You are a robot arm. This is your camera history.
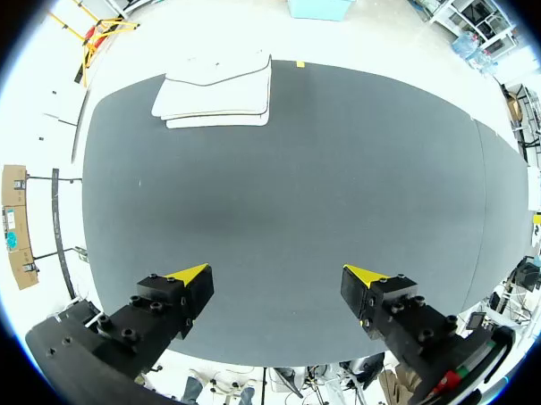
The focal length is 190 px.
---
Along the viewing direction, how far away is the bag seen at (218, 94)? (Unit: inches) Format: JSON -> {"result_in": 9.7}
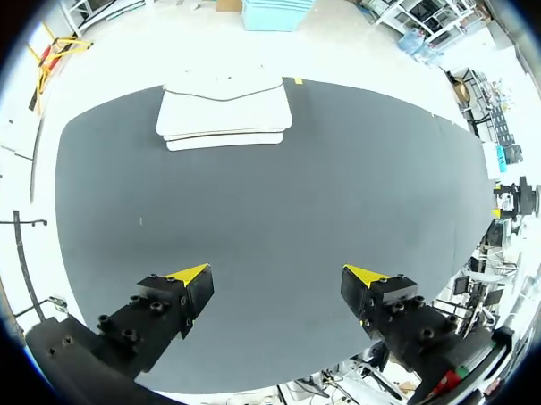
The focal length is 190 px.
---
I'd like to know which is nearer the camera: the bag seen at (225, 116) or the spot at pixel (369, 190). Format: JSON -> {"result": "bag seen at (225, 116)"}
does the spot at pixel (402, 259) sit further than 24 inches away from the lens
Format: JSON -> {"result": false}
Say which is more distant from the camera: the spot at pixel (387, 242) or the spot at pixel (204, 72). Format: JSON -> {"result": "spot at pixel (387, 242)"}
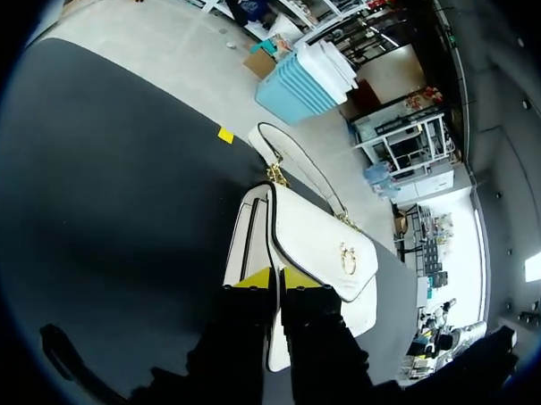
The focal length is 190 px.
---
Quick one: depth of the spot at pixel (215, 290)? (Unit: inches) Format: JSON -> {"result_in": 5.3}
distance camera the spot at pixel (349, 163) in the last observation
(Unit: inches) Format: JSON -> {"result_in": 107.4}
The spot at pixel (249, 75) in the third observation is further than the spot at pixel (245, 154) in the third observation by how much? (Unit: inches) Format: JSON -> {"result_in": 52.7}
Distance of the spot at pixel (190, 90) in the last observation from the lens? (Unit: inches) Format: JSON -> {"result_in": 41.8}
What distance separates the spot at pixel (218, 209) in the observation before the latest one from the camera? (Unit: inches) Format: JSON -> {"result_in": 11.7}
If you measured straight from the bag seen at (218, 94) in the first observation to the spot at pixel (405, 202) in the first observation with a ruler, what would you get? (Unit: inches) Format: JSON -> {"result_in": 15.3}
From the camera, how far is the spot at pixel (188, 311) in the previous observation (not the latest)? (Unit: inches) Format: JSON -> {"result_in": 2.9}
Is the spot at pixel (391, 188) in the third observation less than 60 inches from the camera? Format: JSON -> {"result": false}
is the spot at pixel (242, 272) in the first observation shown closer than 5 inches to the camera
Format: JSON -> {"result": false}
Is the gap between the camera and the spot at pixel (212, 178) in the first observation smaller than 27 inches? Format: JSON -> {"result": true}
